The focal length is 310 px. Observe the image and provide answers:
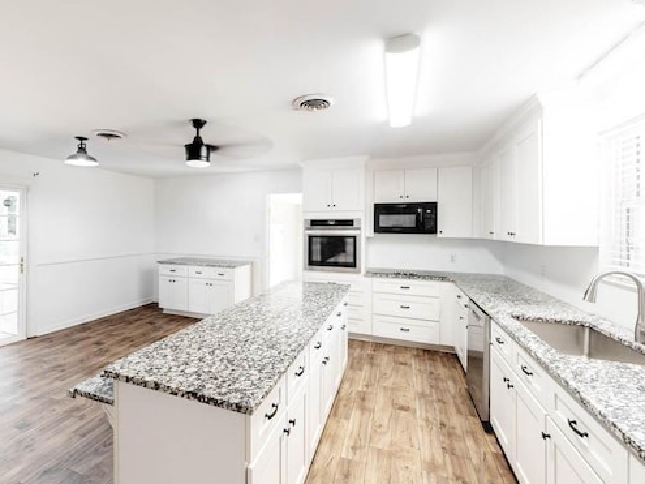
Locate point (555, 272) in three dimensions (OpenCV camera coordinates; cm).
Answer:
(193, 24, 277)

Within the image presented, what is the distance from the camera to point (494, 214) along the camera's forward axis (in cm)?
329

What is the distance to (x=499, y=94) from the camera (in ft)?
7.15

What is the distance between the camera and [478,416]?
2614 millimetres

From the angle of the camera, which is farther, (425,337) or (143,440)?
(425,337)

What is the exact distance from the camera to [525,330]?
1.94 metres

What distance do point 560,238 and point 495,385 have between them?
1101mm

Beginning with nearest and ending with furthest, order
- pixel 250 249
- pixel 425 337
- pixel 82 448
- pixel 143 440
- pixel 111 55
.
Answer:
pixel 143 440
pixel 111 55
pixel 82 448
pixel 425 337
pixel 250 249

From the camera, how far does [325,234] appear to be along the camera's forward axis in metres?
4.12

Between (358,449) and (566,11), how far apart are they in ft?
8.62

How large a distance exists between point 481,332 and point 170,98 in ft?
9.37

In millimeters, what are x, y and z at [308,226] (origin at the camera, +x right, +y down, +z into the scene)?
(-229, -230, 4205)

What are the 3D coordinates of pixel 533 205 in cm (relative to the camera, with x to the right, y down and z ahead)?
(153, -28, 238)

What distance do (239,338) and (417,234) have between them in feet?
10.1

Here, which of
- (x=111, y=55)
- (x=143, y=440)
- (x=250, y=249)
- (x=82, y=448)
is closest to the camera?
(x=143, y=440)

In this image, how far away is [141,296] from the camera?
5.55 m

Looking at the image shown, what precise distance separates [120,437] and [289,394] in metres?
0.74

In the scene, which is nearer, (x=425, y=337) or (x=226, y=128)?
(x=226, y=128)

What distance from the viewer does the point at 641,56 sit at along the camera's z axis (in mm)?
1688

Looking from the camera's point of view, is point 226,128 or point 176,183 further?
point 176,183

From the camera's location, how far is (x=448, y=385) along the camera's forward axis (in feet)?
10.1

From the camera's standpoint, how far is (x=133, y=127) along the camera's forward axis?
2.59 meters

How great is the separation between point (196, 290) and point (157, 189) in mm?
2277
